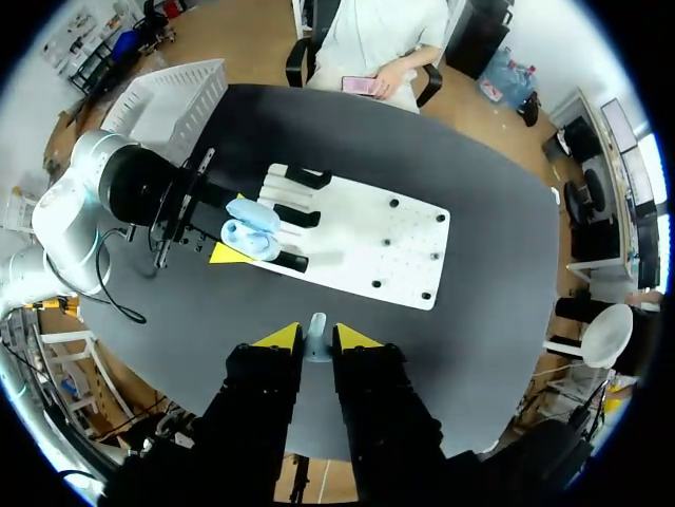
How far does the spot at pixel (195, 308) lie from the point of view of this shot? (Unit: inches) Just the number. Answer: 12.3
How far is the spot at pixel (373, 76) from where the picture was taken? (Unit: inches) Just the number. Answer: 23.8
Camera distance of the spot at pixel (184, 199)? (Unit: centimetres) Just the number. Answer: 18.1
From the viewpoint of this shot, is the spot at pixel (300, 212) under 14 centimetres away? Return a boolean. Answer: false
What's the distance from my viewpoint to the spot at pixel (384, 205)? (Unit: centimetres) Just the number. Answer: 32.1
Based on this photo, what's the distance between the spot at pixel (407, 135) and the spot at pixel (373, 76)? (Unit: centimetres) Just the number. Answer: 47.8
